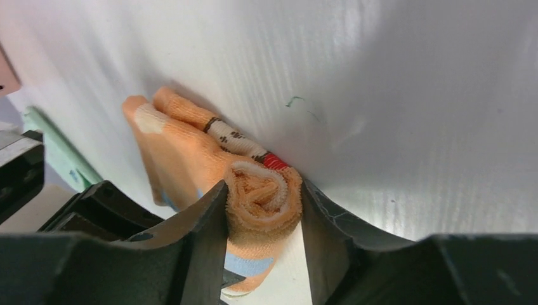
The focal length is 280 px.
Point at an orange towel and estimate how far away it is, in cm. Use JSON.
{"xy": [196, 152], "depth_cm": 15.2}
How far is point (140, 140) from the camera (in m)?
0.19
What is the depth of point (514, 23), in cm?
7.0
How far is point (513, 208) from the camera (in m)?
0.10
